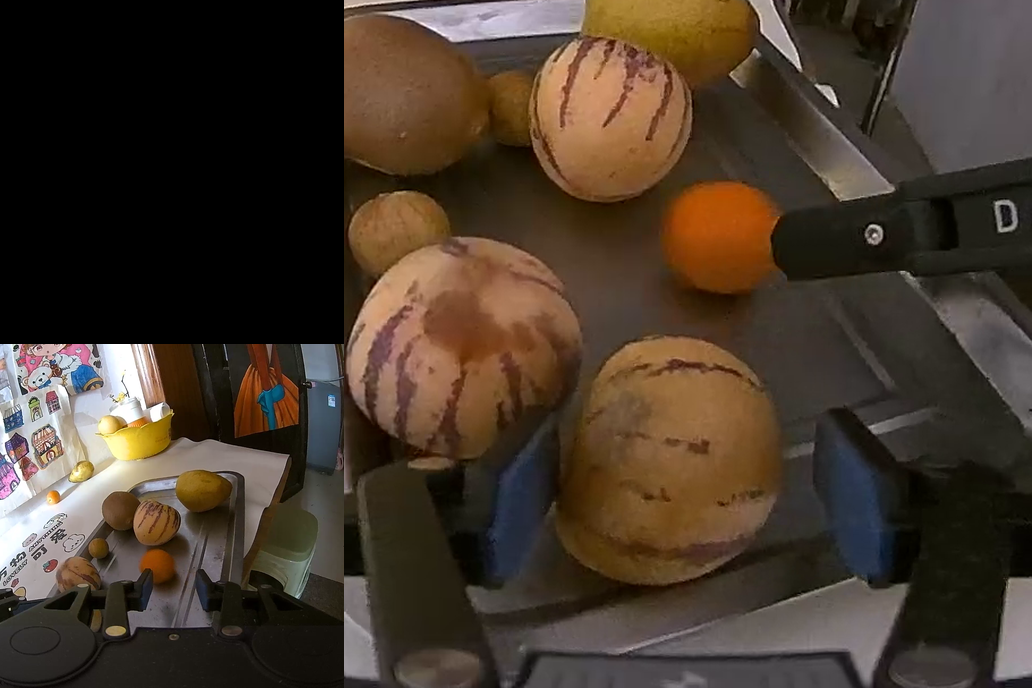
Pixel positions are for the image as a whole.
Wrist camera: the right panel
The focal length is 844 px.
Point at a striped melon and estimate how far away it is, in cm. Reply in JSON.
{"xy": [668, 460], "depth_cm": 14.1}
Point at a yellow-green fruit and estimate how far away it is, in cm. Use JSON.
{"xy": [672, 24], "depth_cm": 30.8}
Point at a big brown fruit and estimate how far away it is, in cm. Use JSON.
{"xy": [395, 110], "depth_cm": 24.7}
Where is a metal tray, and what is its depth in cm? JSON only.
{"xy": [997, 344], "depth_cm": 23.7}
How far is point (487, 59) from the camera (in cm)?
34.7
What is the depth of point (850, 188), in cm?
29.9
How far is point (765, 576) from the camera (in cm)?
15.7
